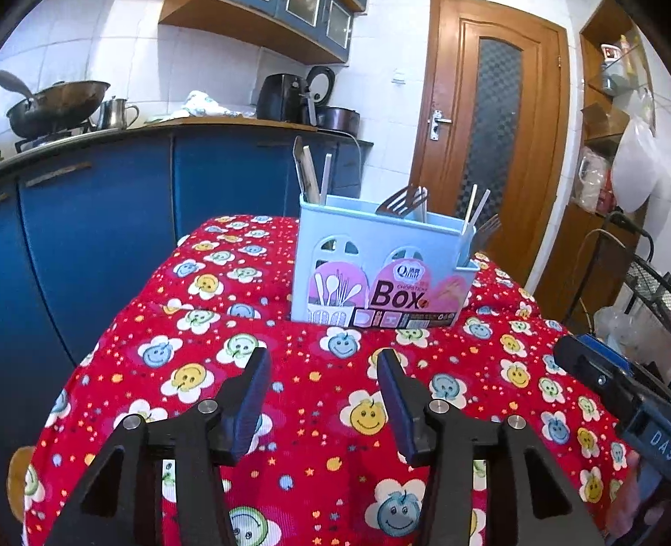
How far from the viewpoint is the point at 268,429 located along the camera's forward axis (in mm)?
147

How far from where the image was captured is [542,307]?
112.7 centimetres

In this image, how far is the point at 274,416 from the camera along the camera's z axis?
157mm

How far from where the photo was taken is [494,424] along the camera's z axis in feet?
0.213

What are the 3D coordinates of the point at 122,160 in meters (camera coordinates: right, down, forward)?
(-0.433, -0.239, 0.389)

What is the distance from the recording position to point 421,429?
67 mm

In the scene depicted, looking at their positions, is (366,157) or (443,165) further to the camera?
(366,157)

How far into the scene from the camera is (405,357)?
0.225 metres

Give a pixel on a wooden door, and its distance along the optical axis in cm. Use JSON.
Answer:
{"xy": [494, 117], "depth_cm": 109.0}

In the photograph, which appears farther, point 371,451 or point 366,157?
point 366,157

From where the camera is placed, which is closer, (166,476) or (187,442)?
(187,442)

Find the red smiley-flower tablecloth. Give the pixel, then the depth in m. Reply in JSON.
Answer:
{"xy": [315, 392], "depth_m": 0.181}

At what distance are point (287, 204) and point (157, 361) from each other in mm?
890

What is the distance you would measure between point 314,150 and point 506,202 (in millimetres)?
1063

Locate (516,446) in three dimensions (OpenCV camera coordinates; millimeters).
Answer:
(52, 48, 51)

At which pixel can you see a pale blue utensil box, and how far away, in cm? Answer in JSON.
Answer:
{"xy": [376, 270], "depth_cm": 23.2}

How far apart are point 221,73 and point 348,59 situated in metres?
0.817

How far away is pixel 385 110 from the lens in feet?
4.494

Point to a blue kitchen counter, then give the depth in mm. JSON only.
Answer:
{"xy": [114, 195], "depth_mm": 403}

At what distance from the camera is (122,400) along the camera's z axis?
0.131 metres

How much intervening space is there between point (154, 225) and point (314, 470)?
617 mm

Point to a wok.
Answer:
(58,104)
